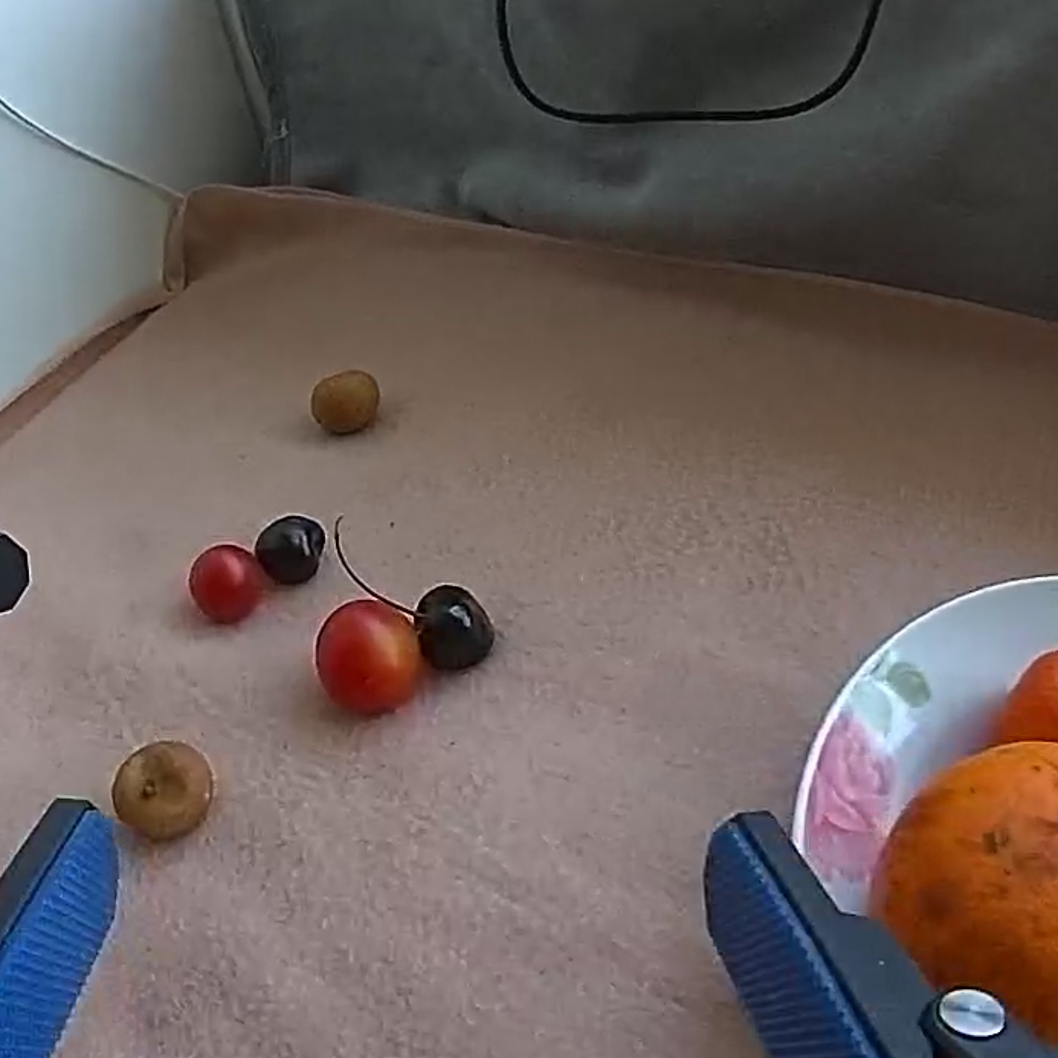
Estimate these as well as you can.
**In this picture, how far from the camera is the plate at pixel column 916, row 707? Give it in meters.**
Roughly 0.212 meters

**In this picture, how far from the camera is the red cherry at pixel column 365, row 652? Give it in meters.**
Roughly 0.265 meters

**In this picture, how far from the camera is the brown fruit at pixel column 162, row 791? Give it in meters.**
Roughly 0.246 meters

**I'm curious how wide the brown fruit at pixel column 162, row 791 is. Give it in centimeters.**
Roughly 2.7 centimeters

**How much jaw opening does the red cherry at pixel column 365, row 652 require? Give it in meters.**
Roughly 0.030 meters

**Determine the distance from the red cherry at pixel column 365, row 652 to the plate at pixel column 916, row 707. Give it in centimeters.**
Roughly 15.1 centimeters

